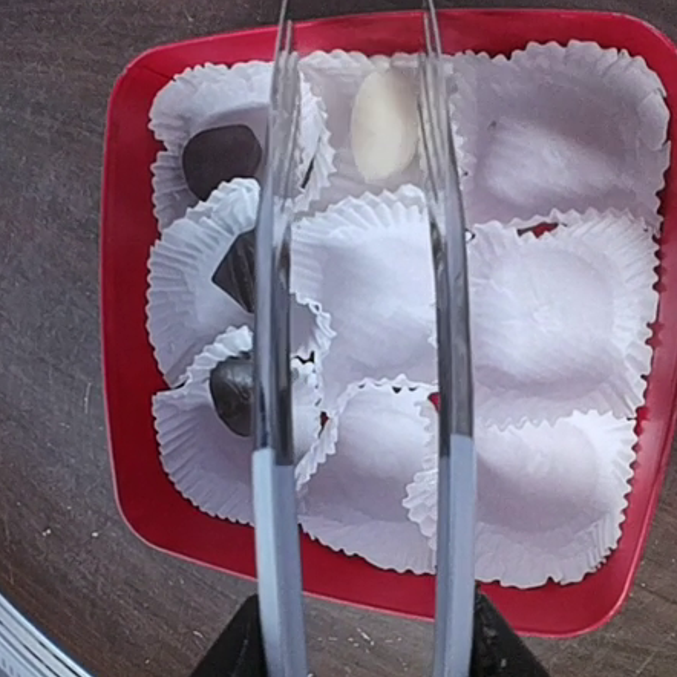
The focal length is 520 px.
How far away along the pointing direction is the red box at pixel (555, 610) from the gripper fingertips in millimeters? No need to be exact. Just the number.
37

what sideways move puts the gripper in line with the red box at pixel (555, 610) in millimeters? No need to be exact.
right: 63

Teleop question: on the wrist feed, do I drive up or down to aim at the red box at pixel (555, 610)?
down

